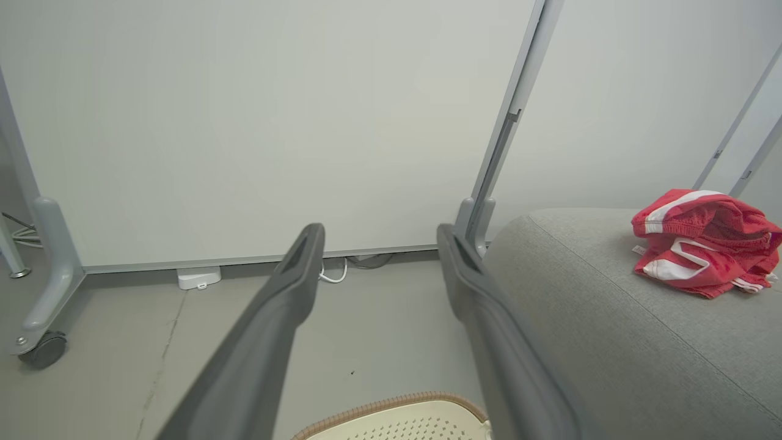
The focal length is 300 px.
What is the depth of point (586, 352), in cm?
43.0
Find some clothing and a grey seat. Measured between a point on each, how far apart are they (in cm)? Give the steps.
Clothing: at (712, 237), depth ≈ 40.4 cm
Grey seat: at (666, 355), depth ≈ 34.7 cm
Gap in the image plane ≈ 18.6 cm
Depth gap = 40.4 − 34.7 = 5.7 cm
Straight-line distance = √(gap in the image plane² + depth gap²) = √(18.6² + 5.7²) = 19.5 cm
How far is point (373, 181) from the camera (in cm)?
74.5
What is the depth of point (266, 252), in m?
0.746
